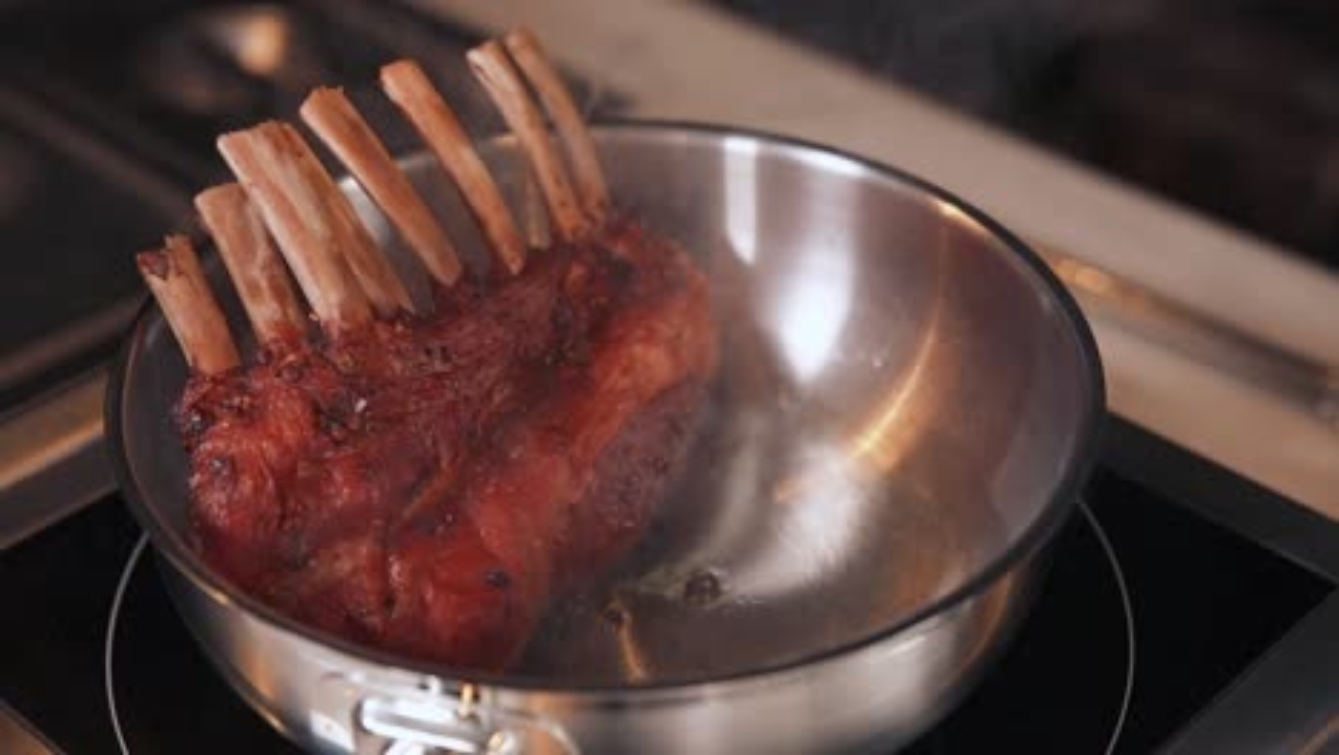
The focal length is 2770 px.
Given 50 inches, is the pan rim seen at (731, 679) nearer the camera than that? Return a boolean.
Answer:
True
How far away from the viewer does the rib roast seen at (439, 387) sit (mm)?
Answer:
723 millimetres
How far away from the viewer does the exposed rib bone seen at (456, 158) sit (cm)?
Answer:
77.0 centimetres
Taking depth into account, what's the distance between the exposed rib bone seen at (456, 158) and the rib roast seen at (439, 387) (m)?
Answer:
0.079 metres
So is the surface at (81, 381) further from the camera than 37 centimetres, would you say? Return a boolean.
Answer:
True
